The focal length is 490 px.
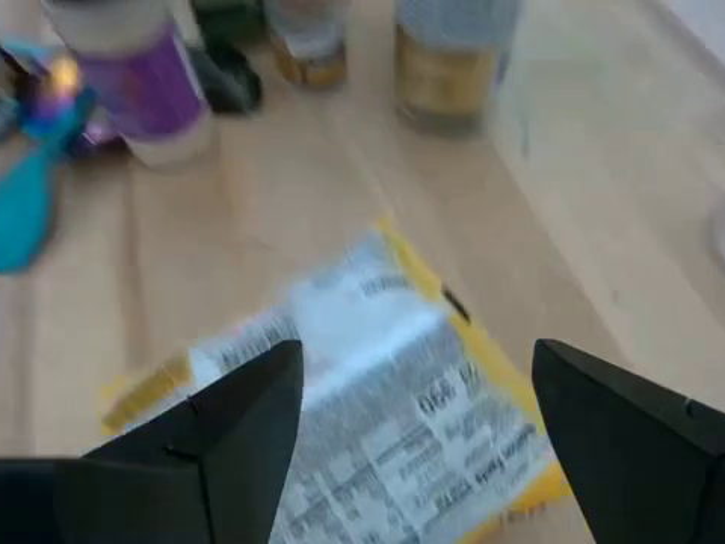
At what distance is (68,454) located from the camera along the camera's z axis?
0.181 m

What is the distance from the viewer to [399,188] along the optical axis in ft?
0.784

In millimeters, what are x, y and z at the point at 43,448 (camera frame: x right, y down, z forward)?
(-119, 66, 182)

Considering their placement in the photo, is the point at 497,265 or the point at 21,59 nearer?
the point at 497,265

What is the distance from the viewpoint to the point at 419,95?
0.242 metres

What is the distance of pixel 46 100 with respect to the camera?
257 mm

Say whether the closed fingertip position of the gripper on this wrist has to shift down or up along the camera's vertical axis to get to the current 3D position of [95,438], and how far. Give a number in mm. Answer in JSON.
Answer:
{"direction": "down", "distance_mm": 43}

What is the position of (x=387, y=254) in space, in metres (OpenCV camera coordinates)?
(0.011, -0.008, 0.217)

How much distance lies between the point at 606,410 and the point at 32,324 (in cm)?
22.2

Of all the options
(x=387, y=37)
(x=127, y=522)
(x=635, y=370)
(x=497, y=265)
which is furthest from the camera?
(x=387, y=37)

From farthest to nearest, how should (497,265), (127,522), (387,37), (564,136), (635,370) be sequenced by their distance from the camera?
(387,37), (564,136), (497,265), (635,370), (127,522)

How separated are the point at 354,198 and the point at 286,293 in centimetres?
5.9

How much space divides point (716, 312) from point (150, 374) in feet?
0.768

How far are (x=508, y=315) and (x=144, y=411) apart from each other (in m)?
0.150

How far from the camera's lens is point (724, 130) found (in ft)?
0.827

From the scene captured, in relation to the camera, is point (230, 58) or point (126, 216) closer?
point (126, 216)

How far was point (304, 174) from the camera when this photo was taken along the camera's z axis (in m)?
0.245

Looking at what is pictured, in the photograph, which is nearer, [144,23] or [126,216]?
[144,23]

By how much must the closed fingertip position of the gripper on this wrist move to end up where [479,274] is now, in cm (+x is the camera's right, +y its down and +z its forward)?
(3.9, -1.8, 10.5)

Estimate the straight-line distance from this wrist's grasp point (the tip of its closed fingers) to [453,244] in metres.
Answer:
0.121

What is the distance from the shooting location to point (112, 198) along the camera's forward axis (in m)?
0.240

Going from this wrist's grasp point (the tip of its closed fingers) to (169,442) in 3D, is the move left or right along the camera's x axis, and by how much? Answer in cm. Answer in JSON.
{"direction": "left", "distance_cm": 3.6}

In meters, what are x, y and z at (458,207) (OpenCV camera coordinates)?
(0.046, -0.030, 0.232)

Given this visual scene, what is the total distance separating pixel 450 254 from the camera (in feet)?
0.719

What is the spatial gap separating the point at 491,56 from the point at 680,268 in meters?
0.125

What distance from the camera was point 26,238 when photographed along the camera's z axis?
221 mm

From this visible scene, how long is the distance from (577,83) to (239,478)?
28.0 centimetres
